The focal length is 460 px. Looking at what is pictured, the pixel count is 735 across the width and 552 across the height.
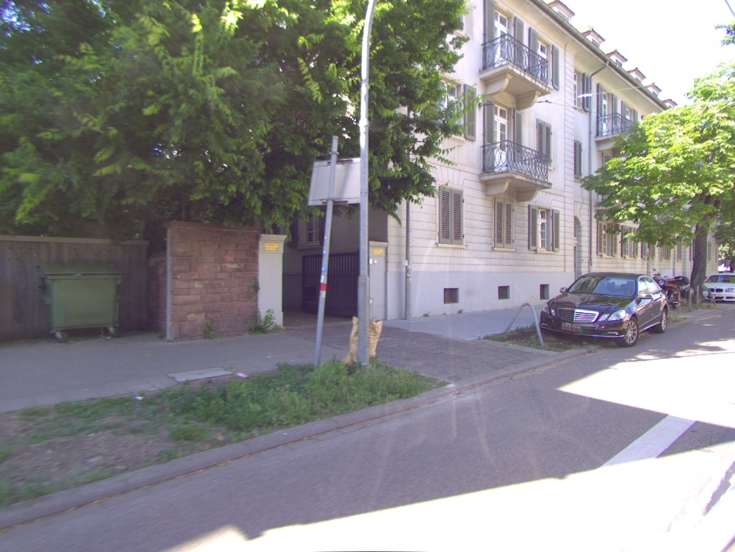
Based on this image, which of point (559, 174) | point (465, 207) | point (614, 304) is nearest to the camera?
point (614, 304)

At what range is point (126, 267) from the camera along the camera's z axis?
10086mm

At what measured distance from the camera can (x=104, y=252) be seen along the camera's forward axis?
9820 mm

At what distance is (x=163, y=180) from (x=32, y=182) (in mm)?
1694

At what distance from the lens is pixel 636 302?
9.52 meters

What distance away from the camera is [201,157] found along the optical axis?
7.23 meters

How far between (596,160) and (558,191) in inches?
195

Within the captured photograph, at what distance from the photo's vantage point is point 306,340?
8998 mm

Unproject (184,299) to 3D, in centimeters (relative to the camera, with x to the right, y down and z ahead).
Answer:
(-343, 43, 863)

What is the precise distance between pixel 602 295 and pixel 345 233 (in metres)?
7.07

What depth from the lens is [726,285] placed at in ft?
69.4

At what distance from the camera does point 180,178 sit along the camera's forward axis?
25.2 feet

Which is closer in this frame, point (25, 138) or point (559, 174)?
point (25, 138)

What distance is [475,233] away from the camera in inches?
589

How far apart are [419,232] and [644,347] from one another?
6.26 m

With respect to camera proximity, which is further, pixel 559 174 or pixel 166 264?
pixel 559 174

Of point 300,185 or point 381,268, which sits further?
point 381,268

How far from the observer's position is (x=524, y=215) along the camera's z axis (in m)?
16.9

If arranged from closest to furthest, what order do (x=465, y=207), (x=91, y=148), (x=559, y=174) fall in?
(x=91, y=148)
(x=465, y=207)
(x=559, y=174)

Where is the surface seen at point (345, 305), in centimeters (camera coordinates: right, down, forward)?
(-65, 84, 1347)

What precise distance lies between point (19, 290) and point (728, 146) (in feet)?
72.2

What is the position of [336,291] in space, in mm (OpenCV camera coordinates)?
(-944, 457, 13814)

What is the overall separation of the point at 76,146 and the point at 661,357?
34.4 feet
